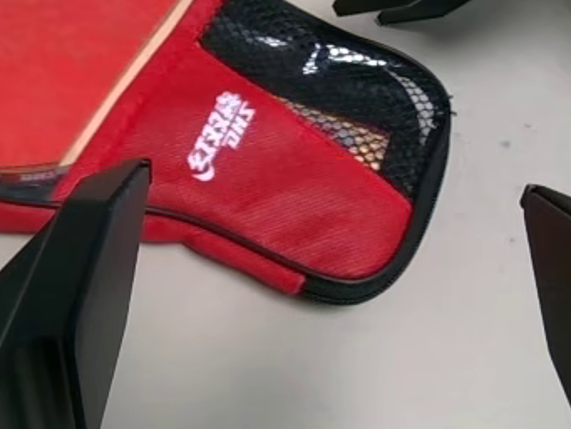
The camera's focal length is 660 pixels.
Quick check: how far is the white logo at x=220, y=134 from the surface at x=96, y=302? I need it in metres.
0.177 metres.
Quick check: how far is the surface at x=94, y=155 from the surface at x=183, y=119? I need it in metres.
0.038 metres.
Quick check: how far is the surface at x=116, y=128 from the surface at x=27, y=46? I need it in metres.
0.054 metres.
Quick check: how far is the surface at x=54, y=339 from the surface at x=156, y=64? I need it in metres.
0.209 metres.
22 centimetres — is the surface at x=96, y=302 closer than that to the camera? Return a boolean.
True
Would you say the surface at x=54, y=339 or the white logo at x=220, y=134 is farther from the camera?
The white logo at x=220, y=134.
